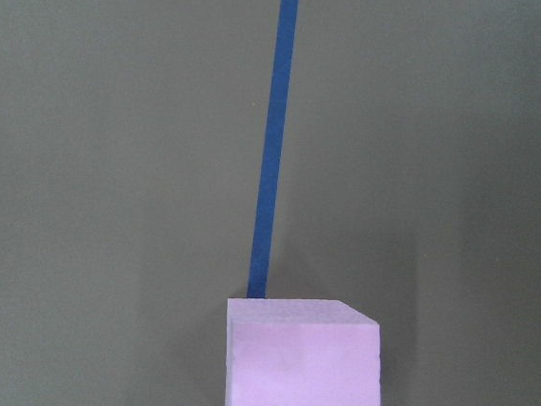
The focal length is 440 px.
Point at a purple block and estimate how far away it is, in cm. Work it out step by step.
Pixel: (298, 353)
Endpoints: (227, 352), (379, 352)
Apparent span = 379 - 227 = 152 px
True span ≈ 6.0 cm
Distance = focal length · true span / apparent span = 440 · 6.0 / 152 = 17.4 cm
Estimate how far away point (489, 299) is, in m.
0.246
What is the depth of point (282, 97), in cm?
24.9
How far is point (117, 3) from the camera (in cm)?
24.8
